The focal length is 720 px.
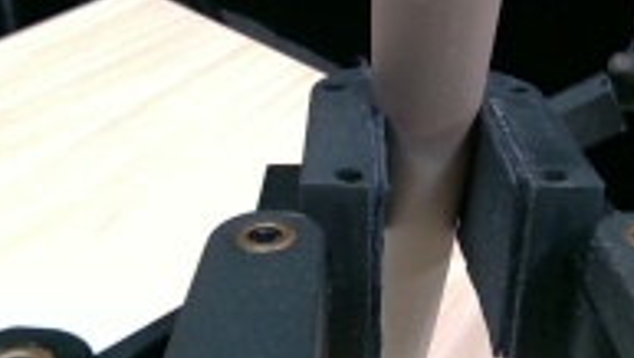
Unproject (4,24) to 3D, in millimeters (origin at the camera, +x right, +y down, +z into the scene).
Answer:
(-554, -277, 1299)

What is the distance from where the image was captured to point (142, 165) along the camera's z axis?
1.465 ft

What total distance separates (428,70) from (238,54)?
0.487 metres

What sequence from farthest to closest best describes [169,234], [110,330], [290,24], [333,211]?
[290,24] > [169,234] > [110,330] > [333,211]

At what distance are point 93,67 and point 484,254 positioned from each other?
468 millimetres

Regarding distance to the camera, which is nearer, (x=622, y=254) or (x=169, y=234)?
(x=622, y=254)

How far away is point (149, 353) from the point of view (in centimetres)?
7.3

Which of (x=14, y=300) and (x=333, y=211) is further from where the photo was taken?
(x=14, y=300)

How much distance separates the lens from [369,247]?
3.24 inches

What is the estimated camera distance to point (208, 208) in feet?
1.402

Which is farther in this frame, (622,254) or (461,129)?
(461,129)

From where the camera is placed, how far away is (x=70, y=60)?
0.520 metres

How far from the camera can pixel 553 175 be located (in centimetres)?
8.2

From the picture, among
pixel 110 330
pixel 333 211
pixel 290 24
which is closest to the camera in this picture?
pixel 333 211

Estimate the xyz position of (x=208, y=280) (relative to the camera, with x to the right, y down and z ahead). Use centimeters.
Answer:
(-1.0, 0.9, 6.8)

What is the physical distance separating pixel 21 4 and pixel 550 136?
1623mm

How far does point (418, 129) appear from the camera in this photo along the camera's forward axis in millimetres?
95

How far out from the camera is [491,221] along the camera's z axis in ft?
0.302

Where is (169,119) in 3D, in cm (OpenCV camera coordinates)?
(-9.8, -4.0, 48.4)

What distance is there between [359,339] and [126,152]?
0.388m

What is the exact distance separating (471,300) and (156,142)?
0.220 meters

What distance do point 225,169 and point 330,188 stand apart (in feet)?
1.250

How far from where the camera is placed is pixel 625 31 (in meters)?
1.137
